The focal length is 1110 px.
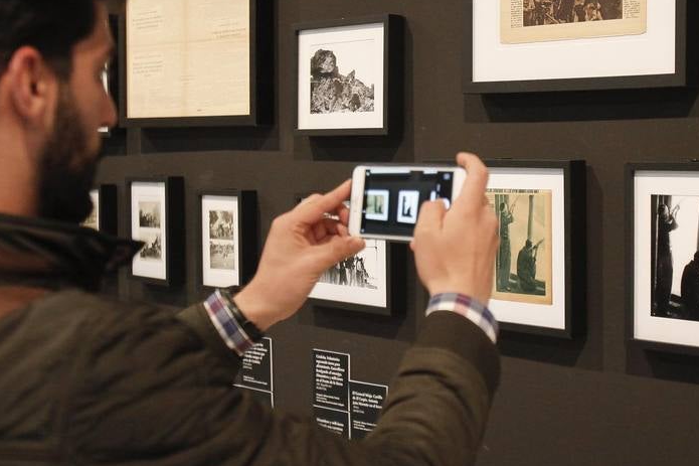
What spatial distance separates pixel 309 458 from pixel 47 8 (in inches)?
19.4

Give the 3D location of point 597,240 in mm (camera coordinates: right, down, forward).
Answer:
(464, 13, 2043)

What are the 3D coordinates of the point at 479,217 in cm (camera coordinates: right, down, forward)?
(16, -2, 134)

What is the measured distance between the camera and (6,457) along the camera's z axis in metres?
0.99

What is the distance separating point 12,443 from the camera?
3.22ft

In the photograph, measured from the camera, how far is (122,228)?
3.09 meters

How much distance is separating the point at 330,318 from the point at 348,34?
2.16ft

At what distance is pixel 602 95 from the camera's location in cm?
201

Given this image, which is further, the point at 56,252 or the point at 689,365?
the point at 689,365

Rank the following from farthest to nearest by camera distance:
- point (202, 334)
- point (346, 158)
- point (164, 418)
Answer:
point (346, 158)
point (202, 334)
point (164, 418)

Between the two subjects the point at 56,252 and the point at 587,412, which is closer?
the point at 56,252

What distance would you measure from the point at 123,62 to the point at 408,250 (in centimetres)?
111

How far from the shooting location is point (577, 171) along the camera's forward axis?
6.68 ft

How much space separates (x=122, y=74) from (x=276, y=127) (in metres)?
0.60

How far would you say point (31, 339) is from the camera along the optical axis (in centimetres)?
99

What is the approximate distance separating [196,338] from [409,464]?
0.24 metres

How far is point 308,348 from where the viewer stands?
2.68 m

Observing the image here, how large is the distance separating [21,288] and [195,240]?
6.04 feet

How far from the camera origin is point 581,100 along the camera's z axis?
80.7 inches

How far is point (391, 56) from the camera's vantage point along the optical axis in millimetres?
2363

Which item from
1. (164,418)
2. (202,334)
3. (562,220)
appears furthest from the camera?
(562,220)

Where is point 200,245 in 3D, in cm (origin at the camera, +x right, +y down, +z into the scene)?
(-38, 3, 288)

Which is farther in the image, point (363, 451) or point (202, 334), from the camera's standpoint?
point (202, 334)
